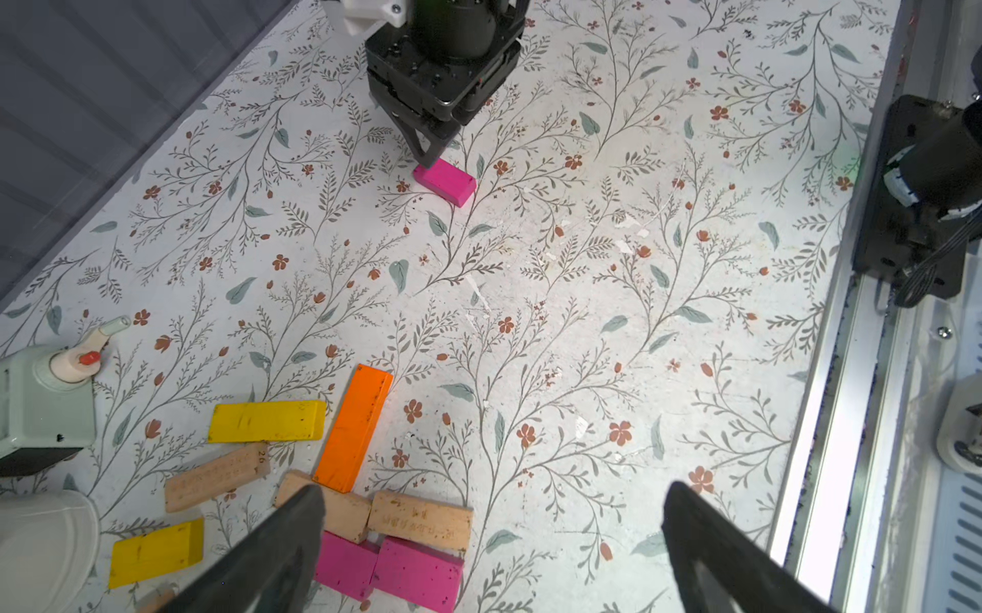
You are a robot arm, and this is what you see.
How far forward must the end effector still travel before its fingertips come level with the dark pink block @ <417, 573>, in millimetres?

Roughly 72 millimetres.

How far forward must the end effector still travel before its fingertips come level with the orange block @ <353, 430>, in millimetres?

Roughly 139 millimetres.

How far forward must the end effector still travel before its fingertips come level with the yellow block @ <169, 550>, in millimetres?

Roughly 89 millimetres.

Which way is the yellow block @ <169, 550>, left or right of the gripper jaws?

Left.

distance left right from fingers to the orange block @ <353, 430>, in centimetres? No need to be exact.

11 centimetres to the left.

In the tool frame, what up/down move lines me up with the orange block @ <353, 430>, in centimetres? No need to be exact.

12 centimetres down.

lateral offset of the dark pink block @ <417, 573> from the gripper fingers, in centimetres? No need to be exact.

5 centimetres to the left.

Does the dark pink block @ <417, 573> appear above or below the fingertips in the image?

Below.

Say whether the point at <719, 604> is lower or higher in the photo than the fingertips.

Lower.

